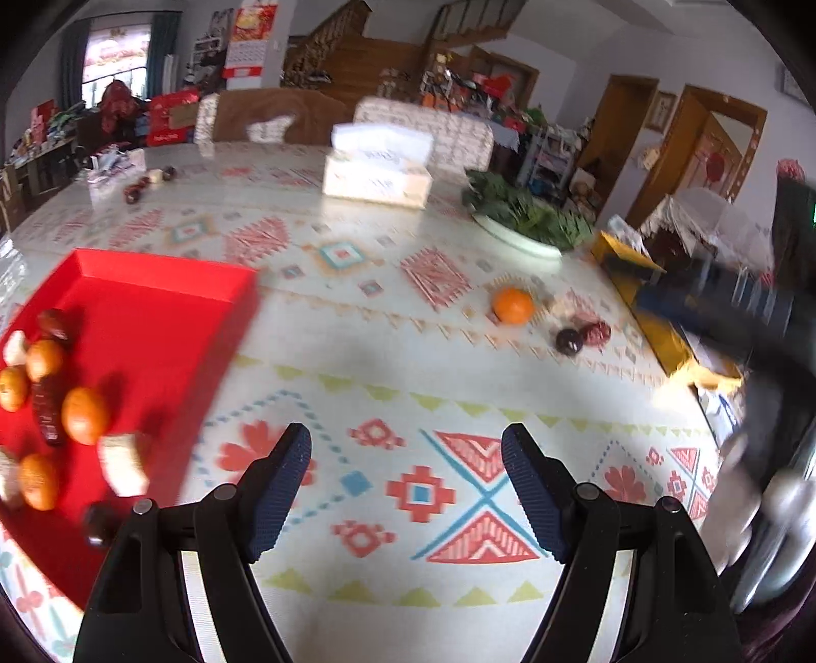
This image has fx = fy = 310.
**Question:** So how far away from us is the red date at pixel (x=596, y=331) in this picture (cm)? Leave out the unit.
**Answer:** 26.9

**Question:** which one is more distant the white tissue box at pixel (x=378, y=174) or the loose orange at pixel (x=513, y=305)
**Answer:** white tissue box

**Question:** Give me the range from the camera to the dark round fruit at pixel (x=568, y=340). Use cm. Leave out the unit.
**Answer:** 25.2

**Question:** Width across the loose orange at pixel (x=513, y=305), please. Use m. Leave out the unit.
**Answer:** 0.039

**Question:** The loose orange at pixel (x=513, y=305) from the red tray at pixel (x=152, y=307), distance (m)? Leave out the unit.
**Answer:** 0.301

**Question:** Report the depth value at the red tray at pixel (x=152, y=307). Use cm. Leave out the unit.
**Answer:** 18.8

